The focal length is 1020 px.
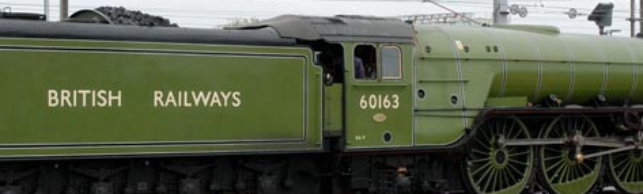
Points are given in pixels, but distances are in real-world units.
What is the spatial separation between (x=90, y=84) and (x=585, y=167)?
8283 millimetres

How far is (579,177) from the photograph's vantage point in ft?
52.3

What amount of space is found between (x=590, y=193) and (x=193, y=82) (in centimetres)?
770

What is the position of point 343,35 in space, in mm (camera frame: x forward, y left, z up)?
(13278, -284, 798)

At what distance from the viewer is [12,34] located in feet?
36.1

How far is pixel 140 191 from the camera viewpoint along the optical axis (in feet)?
39.7

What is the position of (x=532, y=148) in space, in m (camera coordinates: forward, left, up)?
(15.23, -3.16, -0.77)

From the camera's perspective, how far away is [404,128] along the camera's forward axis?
13.8m

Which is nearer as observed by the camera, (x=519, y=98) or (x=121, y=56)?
(x=121, y=56)

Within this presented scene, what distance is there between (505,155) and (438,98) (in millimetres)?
1601

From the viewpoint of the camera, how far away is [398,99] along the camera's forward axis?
13.7m

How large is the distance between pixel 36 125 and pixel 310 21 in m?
3.87

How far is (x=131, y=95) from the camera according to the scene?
1172cm

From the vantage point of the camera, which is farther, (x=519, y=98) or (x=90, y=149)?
(x=519, y=98)

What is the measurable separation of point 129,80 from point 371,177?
3.86 metres

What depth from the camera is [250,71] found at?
1261 cm

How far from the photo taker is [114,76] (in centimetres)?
1161

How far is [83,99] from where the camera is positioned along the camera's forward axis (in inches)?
450

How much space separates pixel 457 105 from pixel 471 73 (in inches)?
20.8

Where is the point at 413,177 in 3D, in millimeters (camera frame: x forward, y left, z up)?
(14312, -1303, -1130)

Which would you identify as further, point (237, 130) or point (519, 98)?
point (519, 98)
